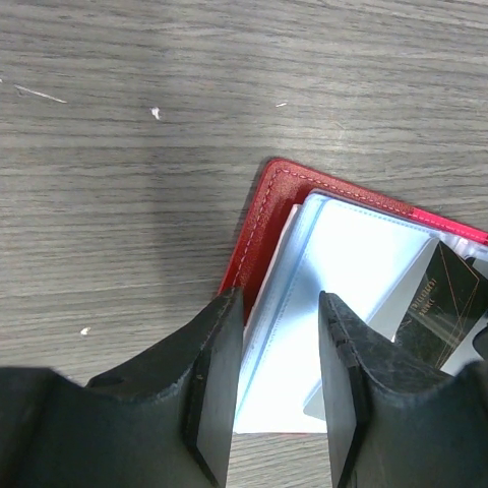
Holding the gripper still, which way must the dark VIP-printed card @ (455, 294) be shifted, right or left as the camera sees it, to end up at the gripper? Left.
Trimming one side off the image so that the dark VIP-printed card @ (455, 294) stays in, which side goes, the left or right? Left.
